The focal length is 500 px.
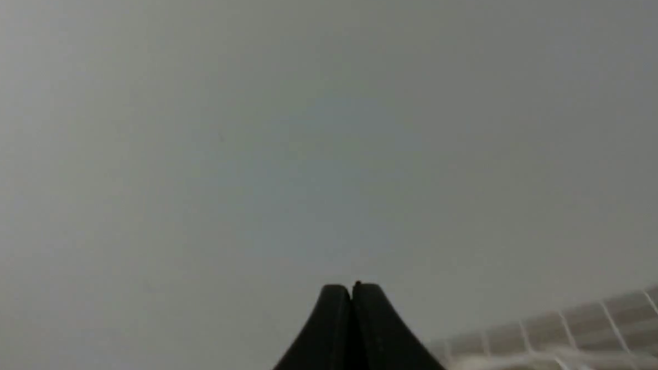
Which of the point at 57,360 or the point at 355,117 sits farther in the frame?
the point at 57,360

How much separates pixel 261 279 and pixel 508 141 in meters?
0.302

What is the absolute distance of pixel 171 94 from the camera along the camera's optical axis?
1.607ft

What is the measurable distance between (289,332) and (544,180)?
13.05 inches

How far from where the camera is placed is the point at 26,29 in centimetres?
47.5

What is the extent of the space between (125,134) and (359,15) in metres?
0.262

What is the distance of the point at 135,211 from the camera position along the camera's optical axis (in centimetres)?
54.8

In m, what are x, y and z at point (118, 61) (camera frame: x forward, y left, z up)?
(0.481, 0.202, 0.118)

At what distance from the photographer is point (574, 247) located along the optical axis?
0.518 metres

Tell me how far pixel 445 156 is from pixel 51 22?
0.395 meters

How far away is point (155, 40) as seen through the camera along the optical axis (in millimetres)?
470

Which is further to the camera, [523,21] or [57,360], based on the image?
[57,360]

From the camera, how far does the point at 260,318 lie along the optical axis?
59.4 centimetres

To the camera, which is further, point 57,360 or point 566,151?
point 57,360

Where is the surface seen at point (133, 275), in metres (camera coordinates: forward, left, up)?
(0.585, 0.229, -0.105)

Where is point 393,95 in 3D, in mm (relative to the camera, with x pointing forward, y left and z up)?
(470, -60, 83)

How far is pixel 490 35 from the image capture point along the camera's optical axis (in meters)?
0.439

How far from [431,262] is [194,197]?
10.39 inches

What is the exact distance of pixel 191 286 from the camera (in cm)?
58.4

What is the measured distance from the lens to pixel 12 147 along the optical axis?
0.527 m

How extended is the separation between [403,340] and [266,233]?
46.4cm
